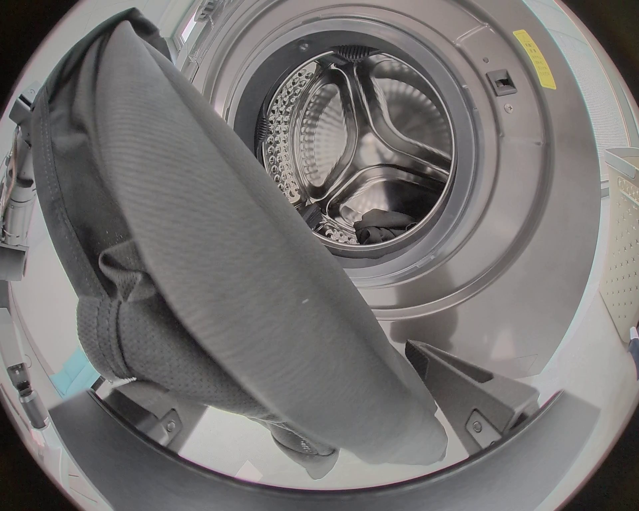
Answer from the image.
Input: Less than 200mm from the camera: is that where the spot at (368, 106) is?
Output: No.
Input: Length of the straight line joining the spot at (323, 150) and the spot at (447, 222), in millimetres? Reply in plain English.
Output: The 3D distance between the spot at (323, 150) and the spot at (447, 222) comes to 417mm.
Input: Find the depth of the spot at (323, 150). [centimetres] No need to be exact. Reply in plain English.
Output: The distance from the camera to the spot at (323, 150) is 44cm.
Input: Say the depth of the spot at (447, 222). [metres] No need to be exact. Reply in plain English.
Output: The spot at (447, 222) has a depth from the camera of 0.14m.
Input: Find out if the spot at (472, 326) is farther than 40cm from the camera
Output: No.
